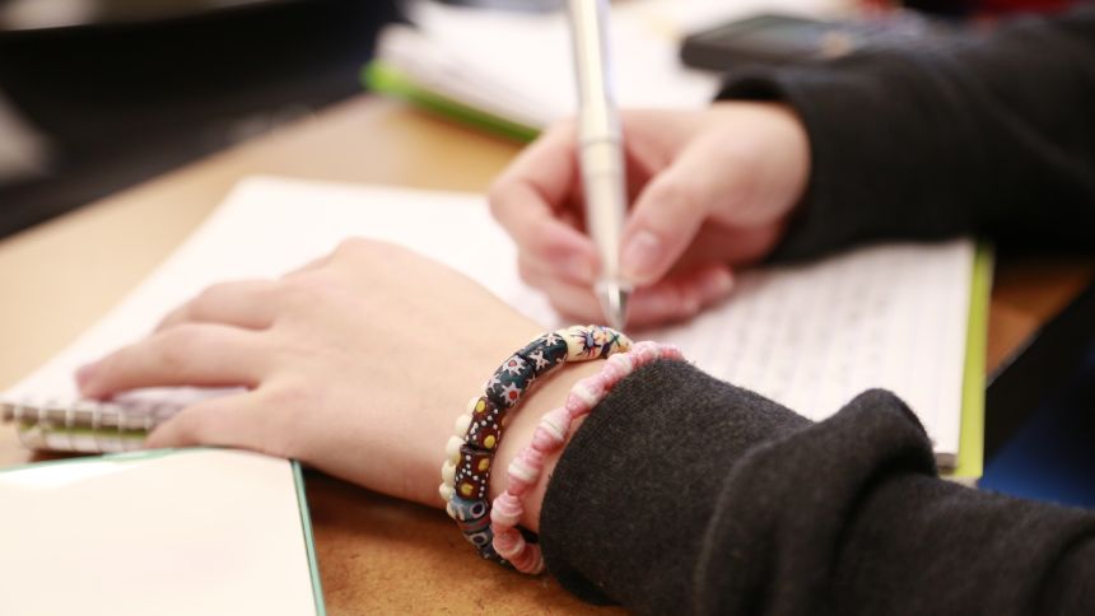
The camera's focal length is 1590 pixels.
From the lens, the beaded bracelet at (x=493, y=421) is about 41 centimeters away.
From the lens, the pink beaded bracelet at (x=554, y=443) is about 40 centimeters away.
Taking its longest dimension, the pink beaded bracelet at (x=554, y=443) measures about 7 centimeters.
